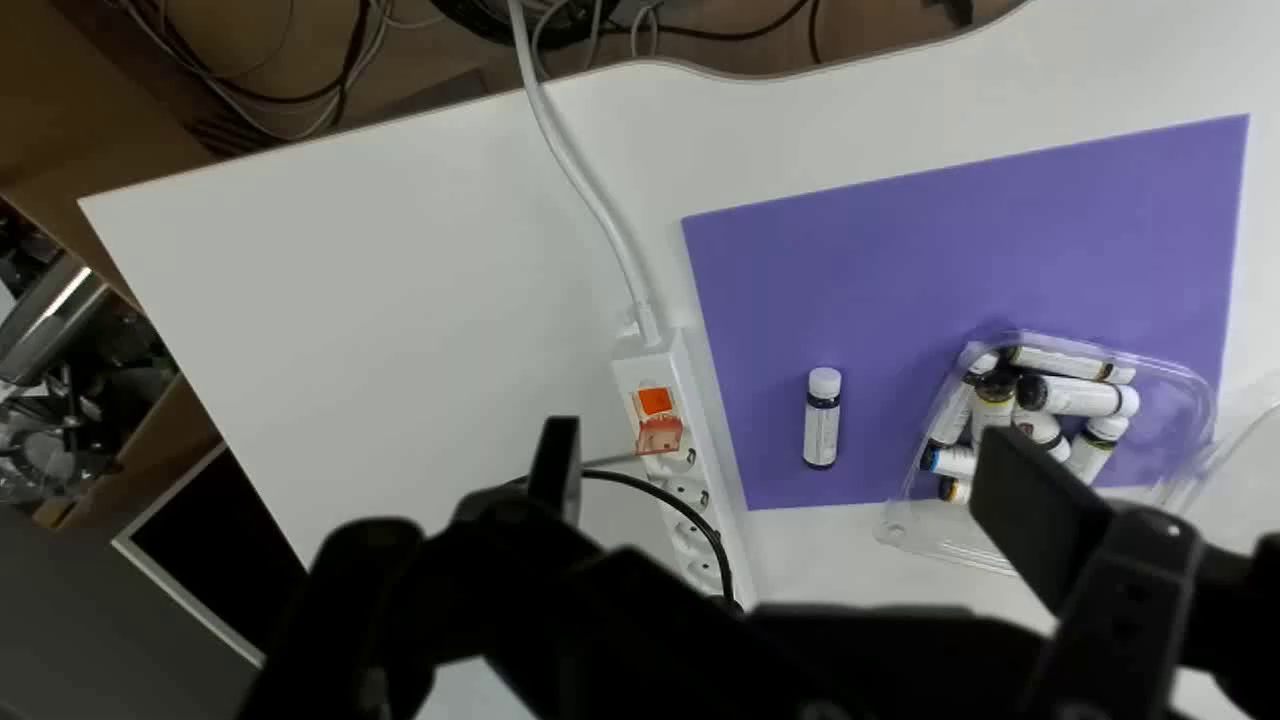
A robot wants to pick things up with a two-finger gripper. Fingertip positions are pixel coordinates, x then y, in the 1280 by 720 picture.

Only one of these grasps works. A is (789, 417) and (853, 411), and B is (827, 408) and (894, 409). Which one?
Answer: A

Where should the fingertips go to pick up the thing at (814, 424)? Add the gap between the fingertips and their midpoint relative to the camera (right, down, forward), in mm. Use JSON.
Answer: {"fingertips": [[791, 412], [851, 414]], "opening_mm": 44, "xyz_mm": [132, 37, 547]}

